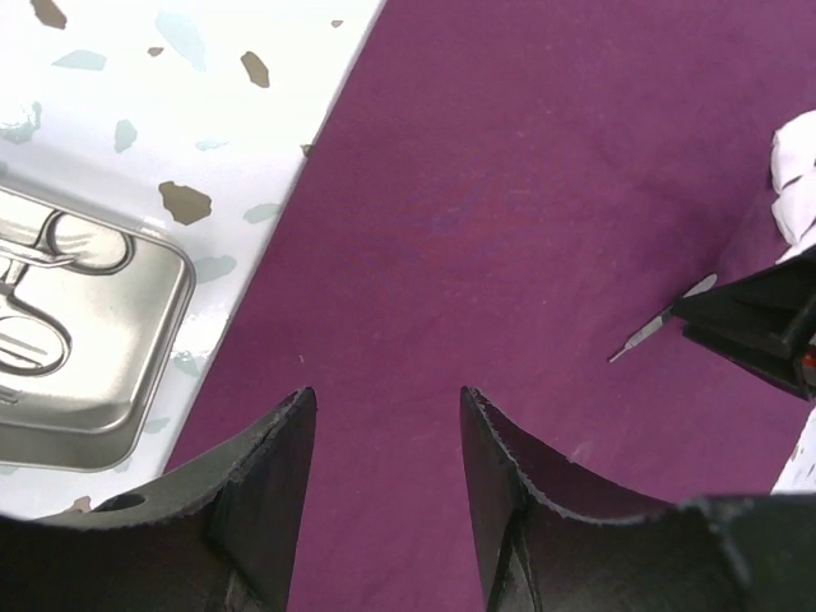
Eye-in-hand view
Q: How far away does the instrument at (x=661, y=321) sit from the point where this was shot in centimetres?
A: approx. 35.9 cm
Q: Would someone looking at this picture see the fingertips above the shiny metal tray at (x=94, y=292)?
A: no
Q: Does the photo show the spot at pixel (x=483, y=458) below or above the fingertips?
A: below
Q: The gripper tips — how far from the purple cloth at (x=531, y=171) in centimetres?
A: approx. 16.8 cm
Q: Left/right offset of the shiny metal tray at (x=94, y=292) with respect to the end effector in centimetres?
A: 11.1 cm left
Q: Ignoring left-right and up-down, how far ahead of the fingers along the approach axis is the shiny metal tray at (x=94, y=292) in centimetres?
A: approx. 4.7 cm
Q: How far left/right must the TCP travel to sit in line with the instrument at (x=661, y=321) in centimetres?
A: 18.7 cm right
